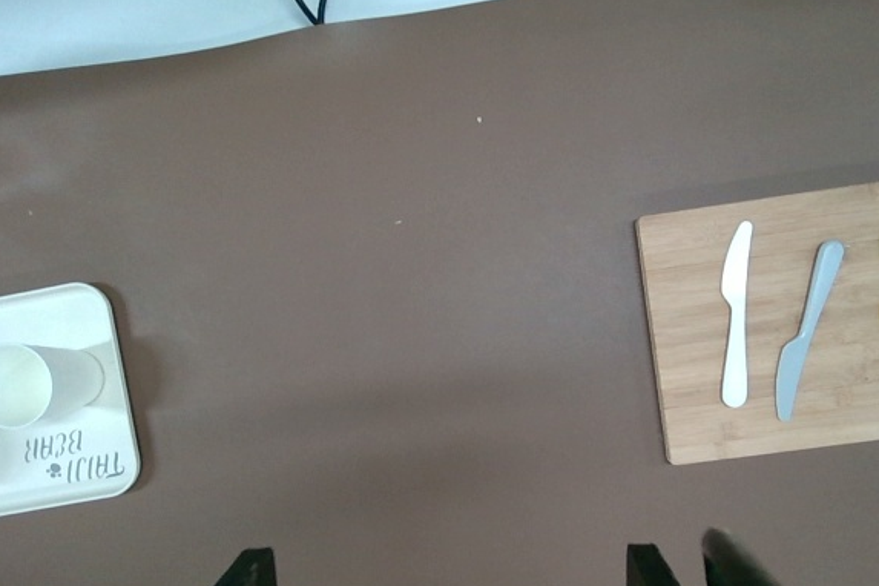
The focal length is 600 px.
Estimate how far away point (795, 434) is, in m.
0.55
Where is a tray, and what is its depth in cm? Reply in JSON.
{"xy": [88, 459], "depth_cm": 60.2}
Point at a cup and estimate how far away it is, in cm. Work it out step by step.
Pixel: (34, 382)
Edge pixels: (49, 348), (49, 418)
Size in pixels = 418 − 348 = 70 px
Physical size ≈ 6.4 cm
Distance from the camera = focal length × physical size / size in pixels = 600 × 6.4 / 70 = 54.9 cm
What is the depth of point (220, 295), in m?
0.60
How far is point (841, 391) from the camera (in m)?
0.55
